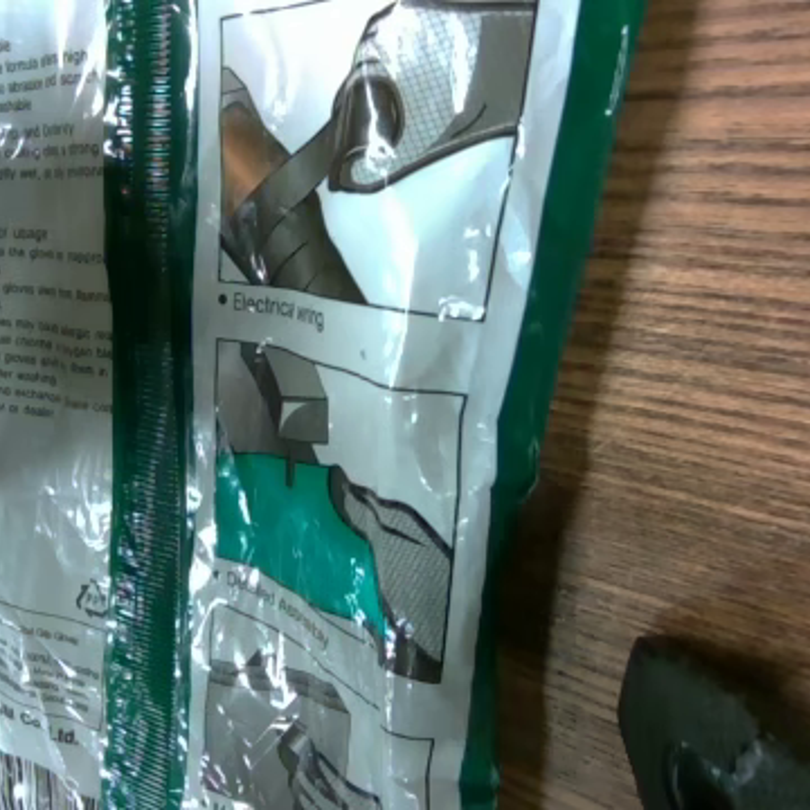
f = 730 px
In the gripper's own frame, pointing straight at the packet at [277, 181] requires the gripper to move up.
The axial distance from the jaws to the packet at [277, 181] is 2 centimeters.
